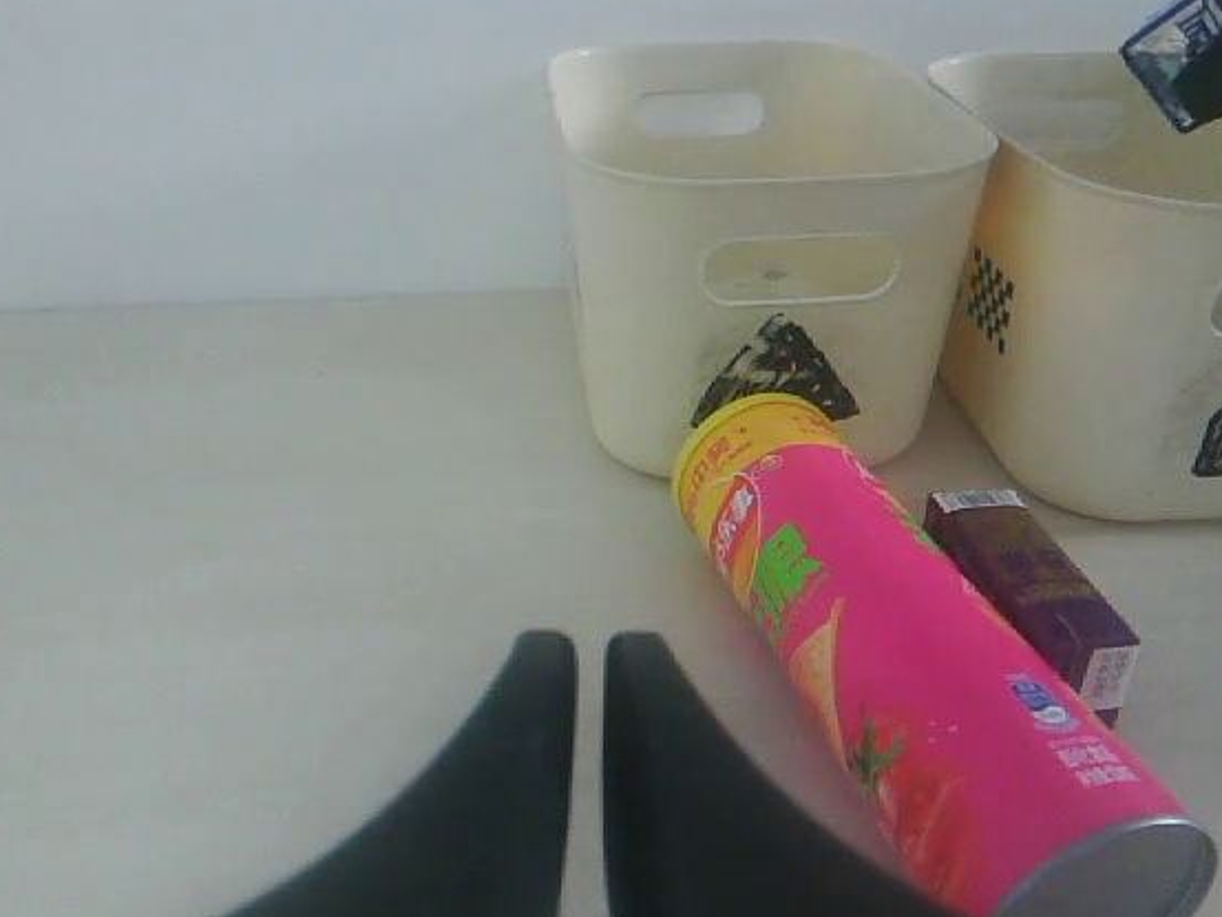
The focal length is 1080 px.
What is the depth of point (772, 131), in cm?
64.5
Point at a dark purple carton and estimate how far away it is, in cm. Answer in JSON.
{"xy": [991, 533], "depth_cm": 35.8}
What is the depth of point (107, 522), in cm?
47.3
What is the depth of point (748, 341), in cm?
44.7
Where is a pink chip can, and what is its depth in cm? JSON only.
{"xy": [1019, 814], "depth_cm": 26.4}
